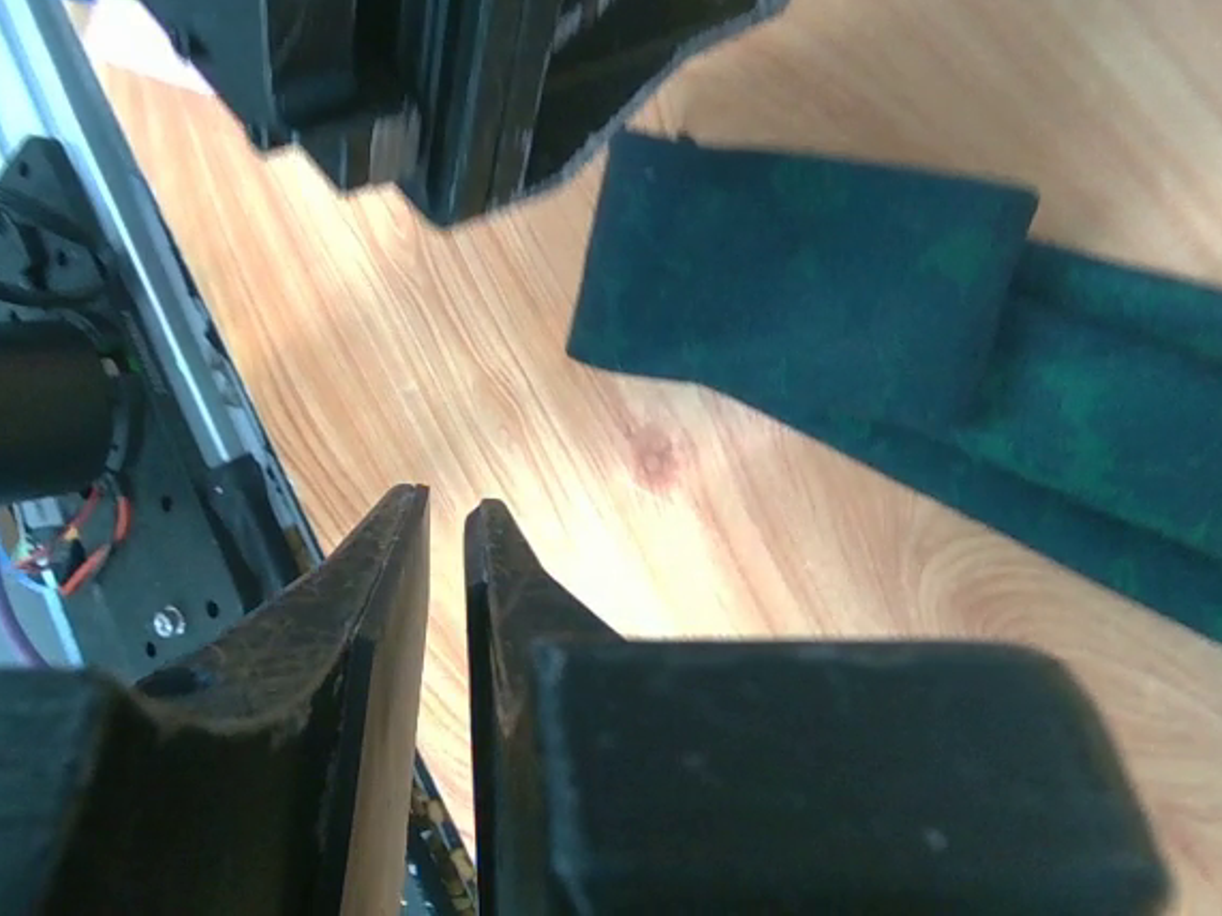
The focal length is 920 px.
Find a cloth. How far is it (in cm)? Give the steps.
Pixel: (1148, 418)
Endpoints: (969, 514), (1085, 256)
Span in pixels = √((1085 − 969)² + (514 − 256)²) = 283 px
Actual span ≈ 5.4 cm
Depth = focal length × actual span ÷ span in pixels = 920 × 5.4 ÷ 283 = 17.6 cm
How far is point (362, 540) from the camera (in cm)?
11.8
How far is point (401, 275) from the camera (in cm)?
26.5
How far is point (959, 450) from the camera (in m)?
0.18
